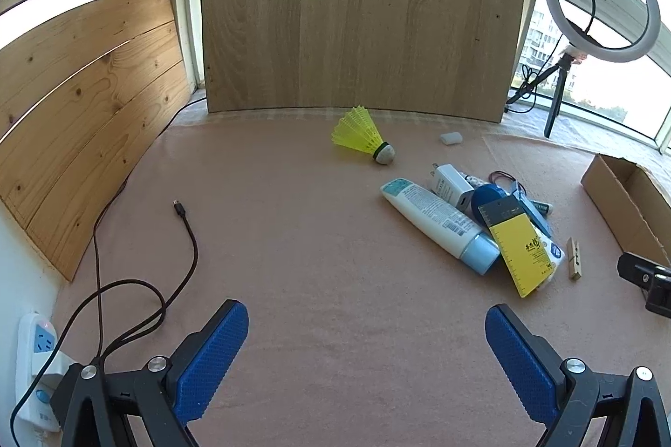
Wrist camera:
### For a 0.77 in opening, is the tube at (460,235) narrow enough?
no

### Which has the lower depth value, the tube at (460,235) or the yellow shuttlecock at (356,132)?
tube

